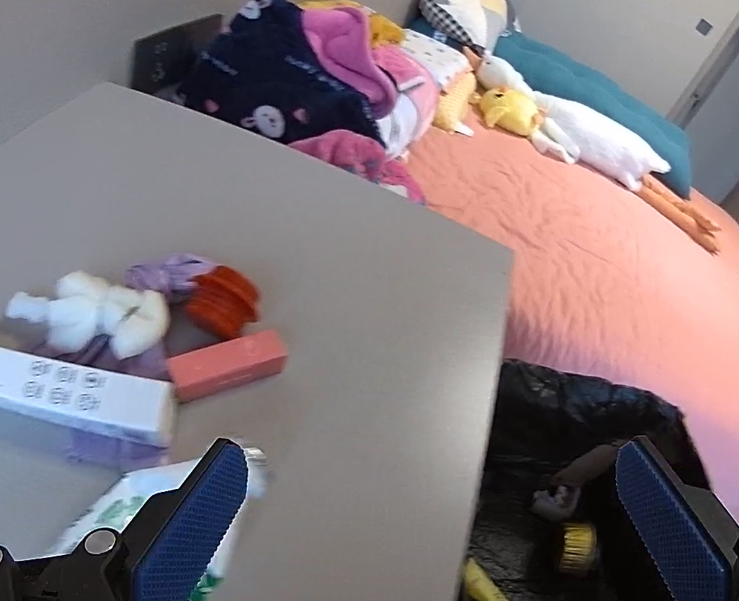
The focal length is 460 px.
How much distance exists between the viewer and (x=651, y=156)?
134.2 cm

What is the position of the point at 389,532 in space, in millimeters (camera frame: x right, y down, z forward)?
(8, 121, 219)

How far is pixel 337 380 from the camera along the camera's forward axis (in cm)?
27.3

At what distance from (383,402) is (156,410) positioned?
0.135m

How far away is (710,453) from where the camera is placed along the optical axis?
86.1cm

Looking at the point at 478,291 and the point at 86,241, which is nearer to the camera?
the point at 86,241

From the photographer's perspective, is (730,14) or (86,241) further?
(730,14)

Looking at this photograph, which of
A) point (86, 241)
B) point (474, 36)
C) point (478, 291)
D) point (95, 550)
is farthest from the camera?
point (474, 36)

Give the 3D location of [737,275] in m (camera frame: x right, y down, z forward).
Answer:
(1.356, -0.117, 1.295)

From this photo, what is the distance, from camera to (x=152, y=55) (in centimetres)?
46.9

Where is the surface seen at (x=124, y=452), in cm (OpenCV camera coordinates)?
(-12.9, 7.4, 20.1)

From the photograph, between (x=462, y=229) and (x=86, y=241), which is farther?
(x=462, y=229)

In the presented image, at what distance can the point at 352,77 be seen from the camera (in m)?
0.539

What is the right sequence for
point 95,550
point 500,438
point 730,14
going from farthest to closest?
point 730,14
point 500,438
point 95,550

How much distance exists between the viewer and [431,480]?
0.246 metres

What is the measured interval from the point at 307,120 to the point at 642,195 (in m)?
1.375

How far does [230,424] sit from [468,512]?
0.468 ft

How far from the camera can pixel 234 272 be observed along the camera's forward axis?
0.249 metres

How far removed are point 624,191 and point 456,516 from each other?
150.3 centimetres

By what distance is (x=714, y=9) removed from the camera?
5.778ft

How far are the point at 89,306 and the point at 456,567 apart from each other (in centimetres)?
24.2

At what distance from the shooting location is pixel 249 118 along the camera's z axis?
1.691 feet

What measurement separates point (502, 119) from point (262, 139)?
1109 millimetres
